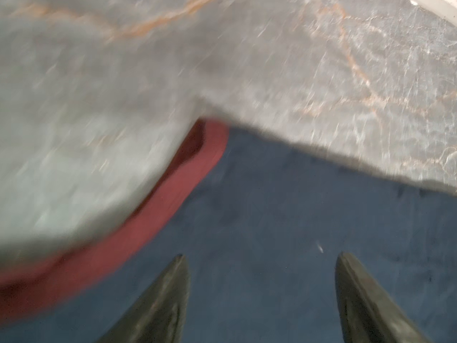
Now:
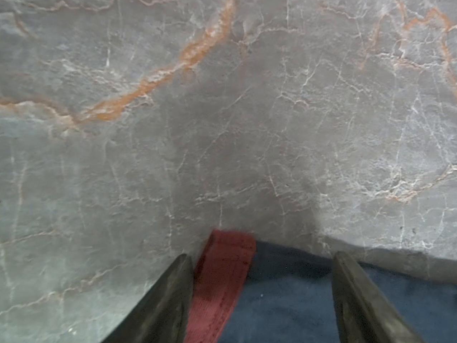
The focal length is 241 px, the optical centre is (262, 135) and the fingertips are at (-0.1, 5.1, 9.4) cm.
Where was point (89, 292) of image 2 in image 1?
[118, 141]
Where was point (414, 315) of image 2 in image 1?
[316, 175]
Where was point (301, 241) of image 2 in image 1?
[252, 129]
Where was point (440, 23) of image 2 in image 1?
[340, 13]
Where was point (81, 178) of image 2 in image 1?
[117, 69]
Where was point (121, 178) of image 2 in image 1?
[143, 73]
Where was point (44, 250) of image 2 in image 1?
[90, 111]
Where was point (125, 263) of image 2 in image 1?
[142, 126]
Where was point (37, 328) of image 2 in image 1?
[82, 159]
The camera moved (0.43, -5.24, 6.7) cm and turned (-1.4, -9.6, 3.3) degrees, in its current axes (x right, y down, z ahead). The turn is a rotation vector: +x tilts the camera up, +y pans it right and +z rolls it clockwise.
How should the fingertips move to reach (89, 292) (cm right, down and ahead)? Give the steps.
Same point in image 1: (118, 141)
Lens distortion: small
With the camera's turn undone = (118, 141) rotated by (1.4, 9.6, -3.3) degrees = (169, 141)
Disparity in y = 141 - 292 = -151 px
Pixels from centre = 141 - 135 = 6 px
Depth = (focal length · move down - pixels from centre · move ahead) / disparity = (241 · (-5.24) - 6 · 6.7) / (-151) = (-1262.84 - 40.2) / (-151) = -1303.04 / (-151) = 8.6 cm
Right of the camera ≈ -6.2 cm
Down from the camera ≈ 5.3 cm
Offset = (right, down, depth) - fingertips = (-6.2, 5.3, 8.6) - (-0.1, 5.1, 9.4) = (-6.1, 0.2, -0.8) cm
Would closing now pinch that exact spot? no
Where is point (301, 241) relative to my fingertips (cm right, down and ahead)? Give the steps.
Same point in image 1: (252, 129)
Lens distortion: small
With the camera's turn undone = (252, 129) rotated by (1.4, 9.6, -3.3) degrees = (292, 122)
Disparity in y = 122 - 241 = -119 px
Pixels from centre = 122 - 135 = -13 px
Depth = (focal length · move down - pixels from centre · move ahead) / disparity = (241 · (-5.24) - (-13) · 6.7) / (-119) = (-1262.84 - (-87.1)) / (-119) = -1175.74 / (-119) = 9.9 cm
Right of the camera ≈ 1.6 cm
Down from the camera ≈ 4.0 cm
Offset = (right, down, depth) - fingertips = (1.6, 4.0, 9.9) - (-0.1, 5.1, 9.4) = (1.7, -1.1, 0.5) cm
Would closing now pinch that exact spot? maybe
